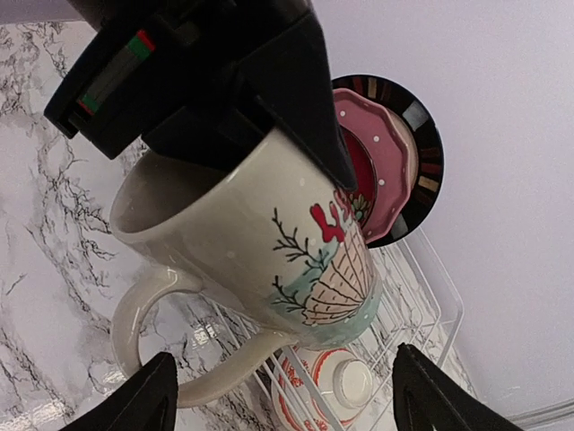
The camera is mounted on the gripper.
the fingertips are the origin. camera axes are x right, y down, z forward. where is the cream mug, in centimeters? (-0.6, -4.4, 0.3)
